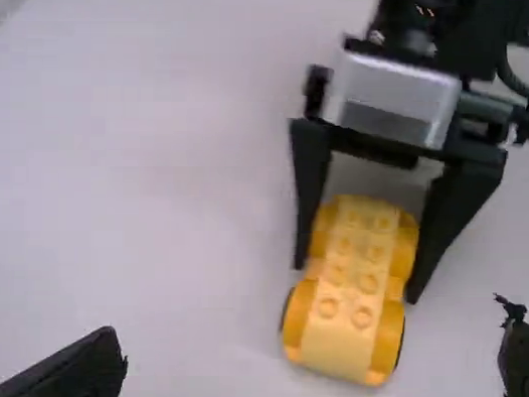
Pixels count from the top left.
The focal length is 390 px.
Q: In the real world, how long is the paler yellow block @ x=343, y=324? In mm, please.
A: Around 96mm, longest side.
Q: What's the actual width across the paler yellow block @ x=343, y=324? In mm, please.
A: 53mm or so.
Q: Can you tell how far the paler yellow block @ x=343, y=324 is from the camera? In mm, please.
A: The paler yellow block @ x=343, y=324 sits about 194mm away.
